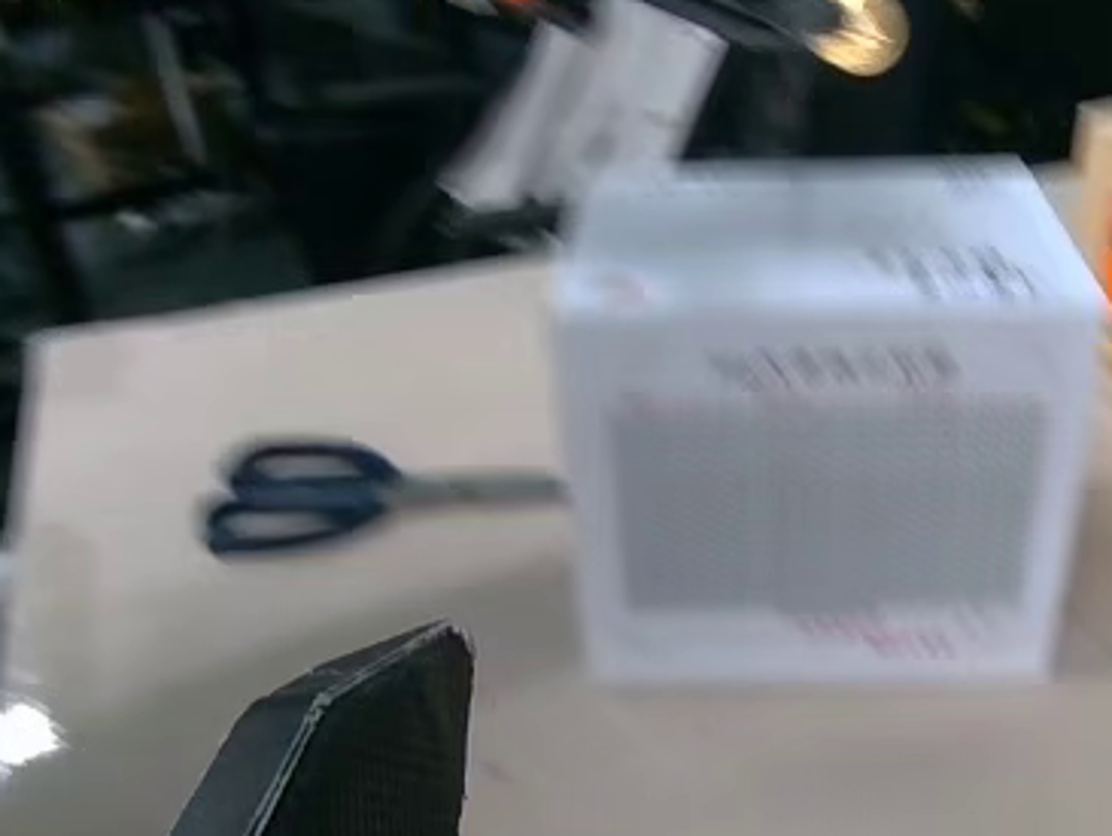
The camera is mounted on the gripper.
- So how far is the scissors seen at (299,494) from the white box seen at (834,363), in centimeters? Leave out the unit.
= 25.4
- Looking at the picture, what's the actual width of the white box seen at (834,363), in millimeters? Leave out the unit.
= 159
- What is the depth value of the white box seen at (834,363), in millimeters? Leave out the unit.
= 350
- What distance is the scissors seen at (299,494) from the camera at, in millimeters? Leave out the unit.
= 493
